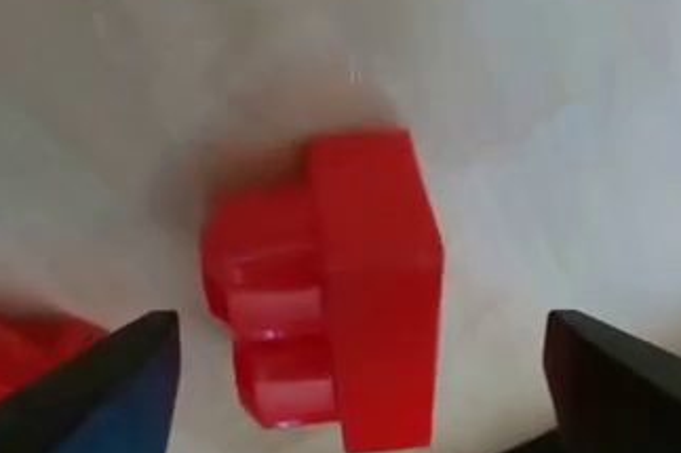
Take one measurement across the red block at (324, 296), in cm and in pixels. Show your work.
Physical size: about 4.2 cm
Edges: (209, 310), (441, 283)
Size in pixels = sqrt((441 - 209)^2 + (310 - 283)^2) = 234 px
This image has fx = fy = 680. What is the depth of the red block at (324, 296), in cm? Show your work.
Distance = focal length * physical size / size in pixels = 680 * 4.2 / 234 = 12.2 cm
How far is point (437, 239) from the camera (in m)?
0.111
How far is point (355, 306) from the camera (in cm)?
11.5
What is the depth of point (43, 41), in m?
0.105
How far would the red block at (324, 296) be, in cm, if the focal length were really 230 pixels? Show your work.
Distance = focal length * physical size / size in pixels = 230 * 4.2 / 234 = 4.1 cm
